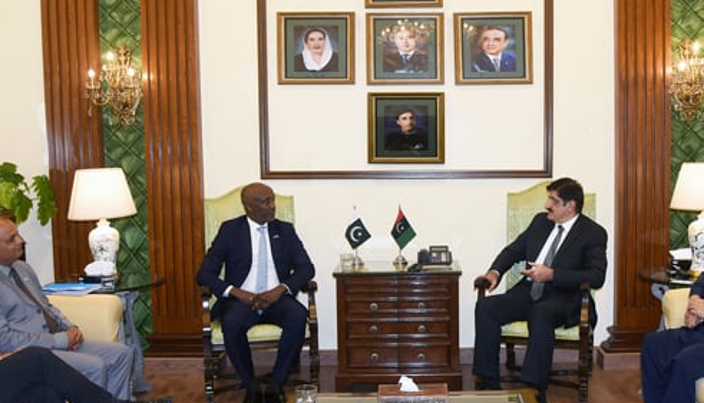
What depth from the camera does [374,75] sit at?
254 inches

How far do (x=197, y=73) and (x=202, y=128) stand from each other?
380mm

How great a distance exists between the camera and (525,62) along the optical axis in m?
6.36

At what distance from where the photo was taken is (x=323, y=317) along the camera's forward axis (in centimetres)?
666

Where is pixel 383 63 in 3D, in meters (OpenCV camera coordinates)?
(0.22, -0.96, 6.46)

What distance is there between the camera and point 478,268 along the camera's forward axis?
6.53 metres

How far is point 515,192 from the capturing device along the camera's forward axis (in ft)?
21.0

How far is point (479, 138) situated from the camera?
6447mm

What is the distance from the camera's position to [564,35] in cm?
638

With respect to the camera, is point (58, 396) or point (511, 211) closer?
point (58, 396)

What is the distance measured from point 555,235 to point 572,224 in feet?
0.43

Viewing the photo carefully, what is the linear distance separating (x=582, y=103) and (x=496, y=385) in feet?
6.98

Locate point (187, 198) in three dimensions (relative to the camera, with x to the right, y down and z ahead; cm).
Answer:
(-116, -2, 657)

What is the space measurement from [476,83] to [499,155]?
0.53 meters

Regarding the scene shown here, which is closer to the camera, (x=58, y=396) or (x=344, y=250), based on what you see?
(x=58, y=396)

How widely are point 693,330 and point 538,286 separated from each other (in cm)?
115

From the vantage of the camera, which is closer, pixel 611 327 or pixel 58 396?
pixel 58 396

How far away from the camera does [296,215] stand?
656 centimetres

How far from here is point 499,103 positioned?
6.42 meters

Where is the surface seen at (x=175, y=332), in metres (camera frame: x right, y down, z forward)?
(-1.26, 0.94, 6.64)

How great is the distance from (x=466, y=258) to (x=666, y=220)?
143cm
